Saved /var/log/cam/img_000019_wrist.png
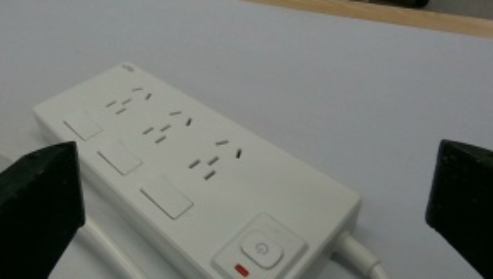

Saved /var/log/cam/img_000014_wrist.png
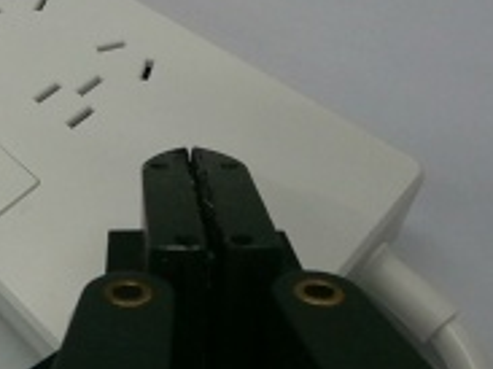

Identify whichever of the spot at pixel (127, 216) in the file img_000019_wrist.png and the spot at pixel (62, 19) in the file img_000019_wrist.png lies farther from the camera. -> The spot at pixel (62, 19) in the file img_000019_wrist.png.
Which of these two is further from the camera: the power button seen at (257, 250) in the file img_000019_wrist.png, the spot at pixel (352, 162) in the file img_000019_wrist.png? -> The spot at pixel (352, 162) in the file img_000019_wrist.png.
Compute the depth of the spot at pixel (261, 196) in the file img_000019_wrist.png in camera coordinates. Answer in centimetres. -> 19.3 cm.
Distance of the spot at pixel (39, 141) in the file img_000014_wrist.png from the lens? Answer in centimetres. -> 13.3 cm.
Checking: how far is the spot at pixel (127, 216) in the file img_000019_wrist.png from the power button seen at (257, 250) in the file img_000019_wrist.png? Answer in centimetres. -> 8.2 cm.
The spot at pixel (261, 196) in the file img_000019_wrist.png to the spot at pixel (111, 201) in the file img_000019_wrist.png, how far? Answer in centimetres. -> 8.9 cm.
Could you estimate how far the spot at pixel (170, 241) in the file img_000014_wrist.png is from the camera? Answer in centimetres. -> 7.8 cm.
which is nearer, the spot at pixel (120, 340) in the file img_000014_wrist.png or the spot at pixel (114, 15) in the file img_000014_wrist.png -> The spot at pixel (120, 340) in the file img_000014_wrist.png.
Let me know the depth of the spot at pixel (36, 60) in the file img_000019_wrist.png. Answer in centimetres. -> 34.7 cm.
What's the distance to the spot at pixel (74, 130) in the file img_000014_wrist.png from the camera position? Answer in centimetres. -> 13.6 cm.
